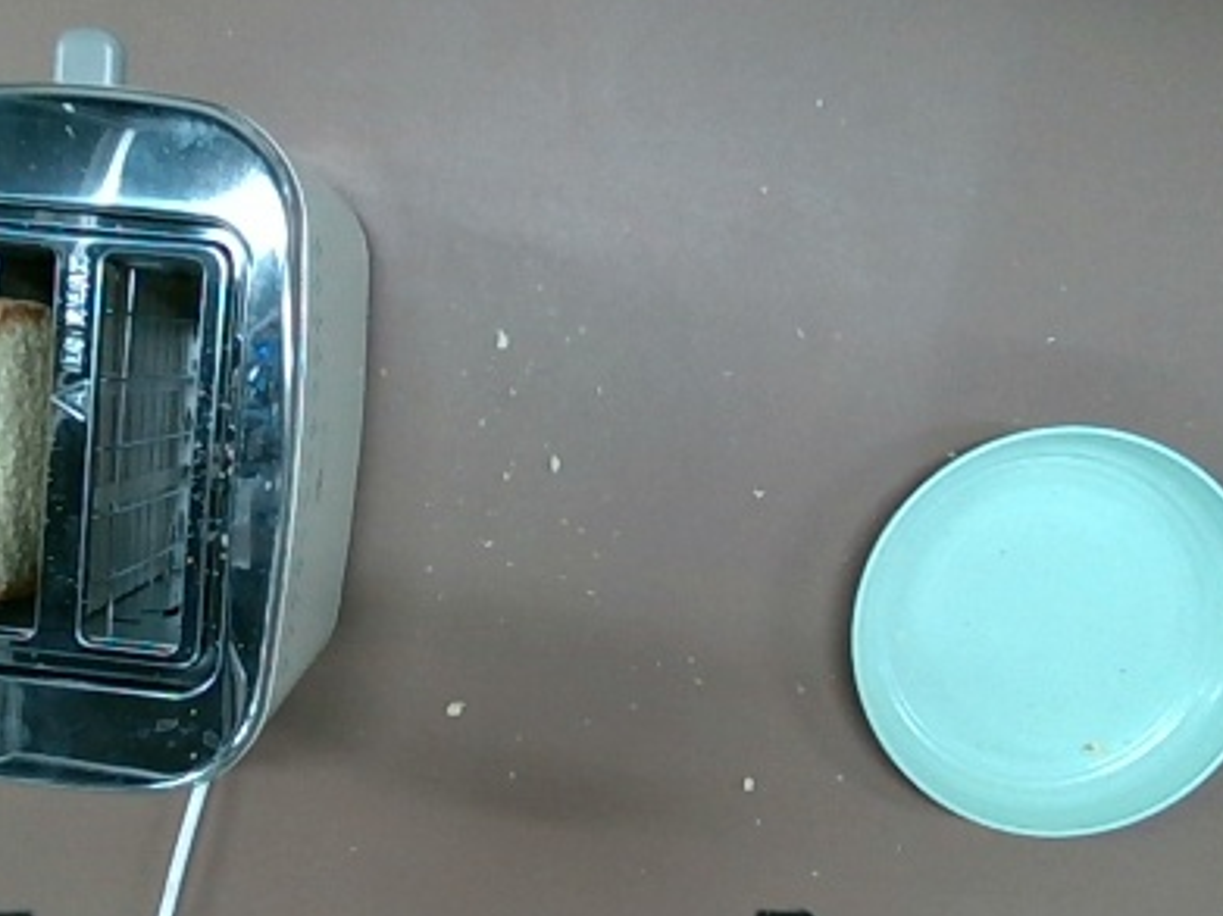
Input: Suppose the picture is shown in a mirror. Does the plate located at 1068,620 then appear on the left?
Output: yes
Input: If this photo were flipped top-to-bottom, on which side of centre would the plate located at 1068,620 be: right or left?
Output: right
